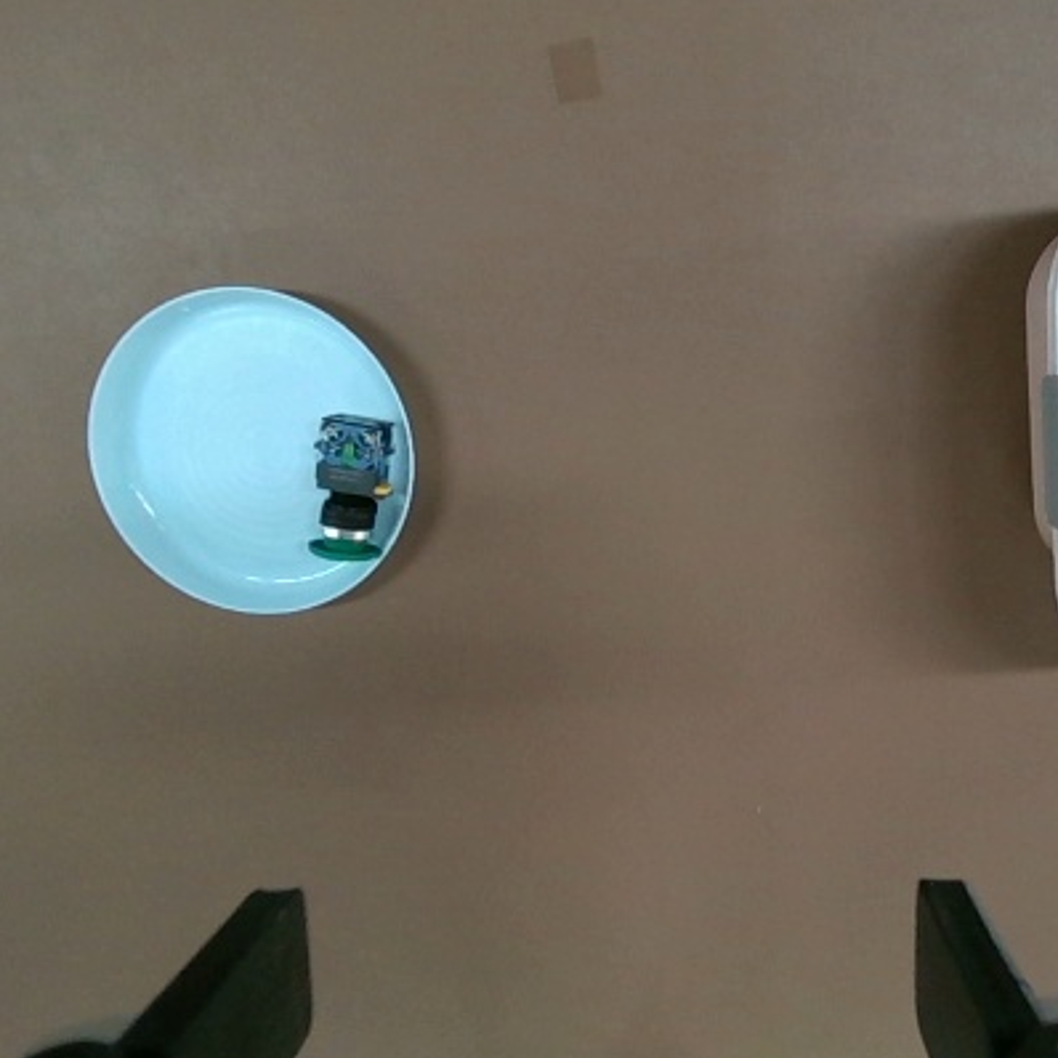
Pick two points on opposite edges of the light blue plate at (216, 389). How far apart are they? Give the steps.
Physical span ≈ 18.5 cm
Opposite edges: (251, 288), (251, 612)
Span in the image = 612 - 288 = 324 px
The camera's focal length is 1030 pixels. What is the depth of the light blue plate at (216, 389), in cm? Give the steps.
Distance = focal length · physical span / span in the image = 1030 · 18.5 / 324 = 58.8 cm
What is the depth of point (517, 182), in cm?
55.2
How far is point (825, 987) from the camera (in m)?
0.655
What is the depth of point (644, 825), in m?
0.634
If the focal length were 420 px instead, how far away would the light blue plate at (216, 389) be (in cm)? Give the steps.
Distance = focal length · physical span / span in the image = 420 · 18.5 / 324 = 24.0 cm
